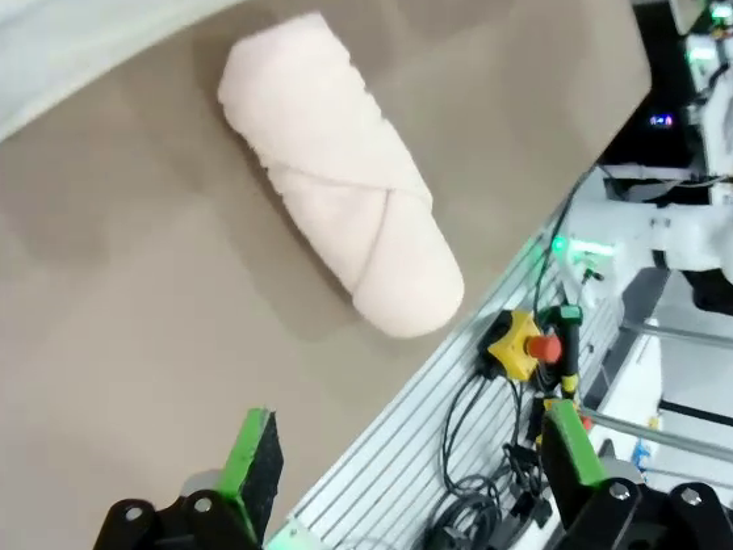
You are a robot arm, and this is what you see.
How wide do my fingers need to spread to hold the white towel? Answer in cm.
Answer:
8.0
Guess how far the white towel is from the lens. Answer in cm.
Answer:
26.0
